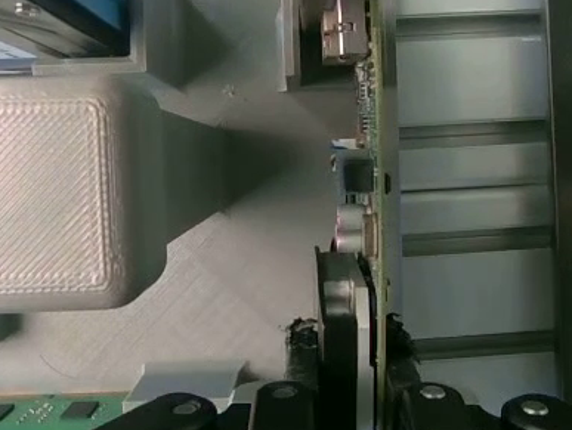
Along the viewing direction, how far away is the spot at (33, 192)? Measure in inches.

2.7 in.

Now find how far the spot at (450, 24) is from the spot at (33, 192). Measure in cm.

17.7 cm.

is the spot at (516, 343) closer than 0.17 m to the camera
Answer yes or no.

No.

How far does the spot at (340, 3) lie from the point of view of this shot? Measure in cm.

12.7 cm.

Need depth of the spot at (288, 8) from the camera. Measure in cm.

16.9 cm.

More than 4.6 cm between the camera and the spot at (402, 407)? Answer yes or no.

Yes.

